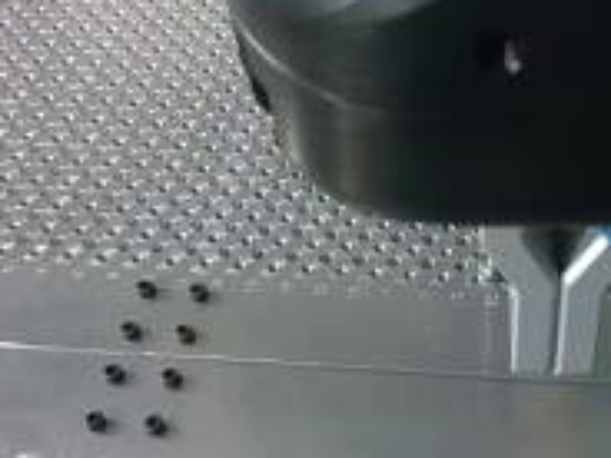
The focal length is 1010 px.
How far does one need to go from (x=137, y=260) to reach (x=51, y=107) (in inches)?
6.40

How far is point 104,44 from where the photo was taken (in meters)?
0.77

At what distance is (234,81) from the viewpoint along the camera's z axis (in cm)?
73.1

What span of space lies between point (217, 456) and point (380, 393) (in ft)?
0.29

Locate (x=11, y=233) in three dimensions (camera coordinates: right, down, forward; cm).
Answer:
(-17.3, 0.4, 64.5)

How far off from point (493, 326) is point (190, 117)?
0.27m

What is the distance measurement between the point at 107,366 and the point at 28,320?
0.06m

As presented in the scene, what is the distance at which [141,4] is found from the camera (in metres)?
0.81

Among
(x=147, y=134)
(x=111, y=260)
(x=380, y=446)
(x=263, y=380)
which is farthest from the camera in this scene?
(x=147, y=134)

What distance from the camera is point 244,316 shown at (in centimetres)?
57.8

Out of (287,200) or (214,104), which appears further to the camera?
(214,104)

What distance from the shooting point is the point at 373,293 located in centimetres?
58.0

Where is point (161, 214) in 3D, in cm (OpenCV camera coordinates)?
(-8.7, -0.8, 64.5)

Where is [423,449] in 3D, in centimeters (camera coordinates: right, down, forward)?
(5.9, 11.2, 50.3)

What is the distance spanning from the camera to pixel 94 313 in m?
0.59

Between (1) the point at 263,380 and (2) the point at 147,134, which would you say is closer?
(1) the point at 263,380

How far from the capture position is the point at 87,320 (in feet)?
1.93

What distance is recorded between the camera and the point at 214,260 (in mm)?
611

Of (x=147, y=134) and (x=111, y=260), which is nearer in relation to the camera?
(x=111, y=260)

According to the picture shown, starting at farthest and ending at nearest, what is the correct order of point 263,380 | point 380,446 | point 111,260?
point 111,260 → point 263,380 → point 380,446

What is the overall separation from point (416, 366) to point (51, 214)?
0.25 m

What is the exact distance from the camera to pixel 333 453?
1.669ft

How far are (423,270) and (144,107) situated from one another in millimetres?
241
